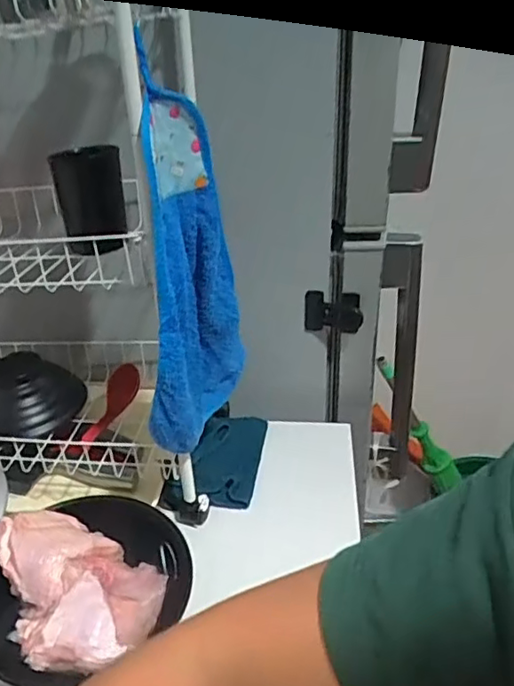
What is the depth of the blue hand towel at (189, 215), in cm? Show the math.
Endpoints: (138, 27), (157, 444)
True span ~ 37.3 cm
Apparent span = sqrt((157 - 138)**2 + (444 - 27)**2) = 417 px
Focal length ~ 590 px
Depth = focal length * true span / apparent span = 590 * 37.3 / 417 = 52.8 cm
